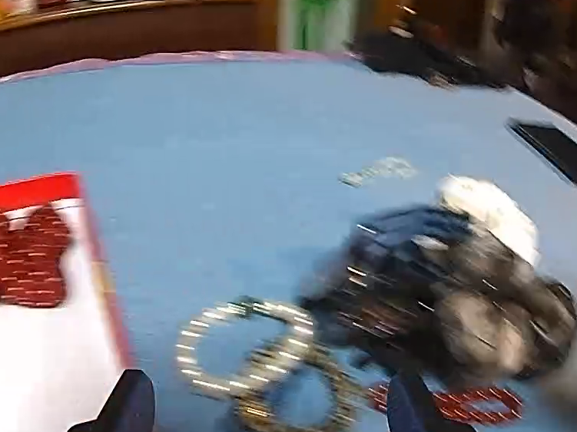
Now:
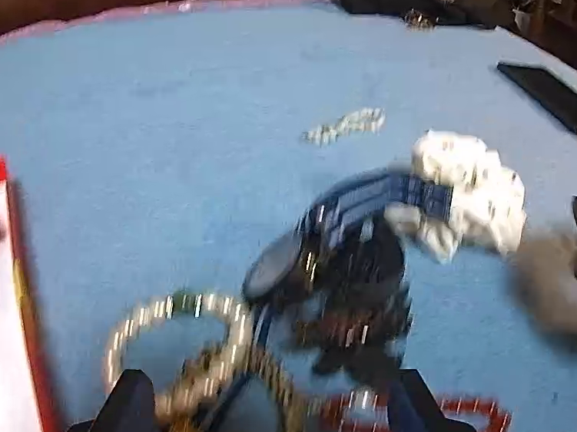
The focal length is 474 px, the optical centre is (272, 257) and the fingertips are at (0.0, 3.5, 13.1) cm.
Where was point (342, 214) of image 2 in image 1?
[379, 236]
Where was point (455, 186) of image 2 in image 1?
[474, 222]
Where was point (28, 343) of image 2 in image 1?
[110, 333]
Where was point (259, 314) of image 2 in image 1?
[314, 315]
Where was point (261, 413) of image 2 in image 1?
[317, 396]
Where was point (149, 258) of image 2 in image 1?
[212, 270]
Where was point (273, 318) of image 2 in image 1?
[325, 319]
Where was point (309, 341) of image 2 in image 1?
[357, 338]
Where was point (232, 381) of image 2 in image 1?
[291, 368]
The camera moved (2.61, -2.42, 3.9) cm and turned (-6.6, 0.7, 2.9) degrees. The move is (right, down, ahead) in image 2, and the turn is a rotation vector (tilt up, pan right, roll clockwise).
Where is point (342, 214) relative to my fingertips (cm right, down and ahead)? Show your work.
Match in image 1: (379, 236)
Lens distortion: small
Corrected for the turn = (379, 236) rotated by (6.6, -0.7, -2.9) degrees = (372, 176)
Parallax in y = 176 - 214 = -38 px
Pixels from centre = 176 - 257 = -81 px
Depth = (focal length * move down - pixels from centre * move ahead) / parallax = (474 * (-2.42) - (-81) * 3.9) / (-38) = (-1147.08 - (-315.9)) / (-38) = -831.18 / (-38) = 21.9 cm
Right of the camera = (x - centre x) * depth / focal length = (342 - 272) * 21.9 / 474 = 3.2 cm
Down from the camera = (y - centre y) * depth / focal length = (214 - 257) * 21.9 / 474 = -2.0 cm
Offset = (right, down, depth) - fingertips = (3.2, -2.0, 21.9) - (0.0, 3.5, 13.1) = (3.2, -5.5, 8.8) cm
Between the fingers? no
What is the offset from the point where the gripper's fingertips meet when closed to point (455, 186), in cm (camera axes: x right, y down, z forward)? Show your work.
Match in image 1: (474, 222)
Lens distortion: large, but it mostly cancels out here
Corrected for the turn = (474, 222) rotated by (6.6, -0.7, -2.9) degrees = (467, 156)
Parallax in y = 156 - 186 = -30 px
Pixels from centre = 156 - 257 = -101 px
Depth = (focal length * move down - pixels from centre * move ahead) / parallax = (474 * (-2.42) - (-101) * 3.9) / (-30) = (-1147.08 - (-393.9)) / (-30) = -753.18 / (-30) = 25.1 cm
Right of the camera ~ 10.3 cm
Down from the camera ~ -4.0 cm
Offset = (right, down, depth) - fingertips = (10.3, -4.0, 25.1) - (0.0, 3.5, 13.1) = (10.3, -7.5, 12.0) cm
Between the fingers? no
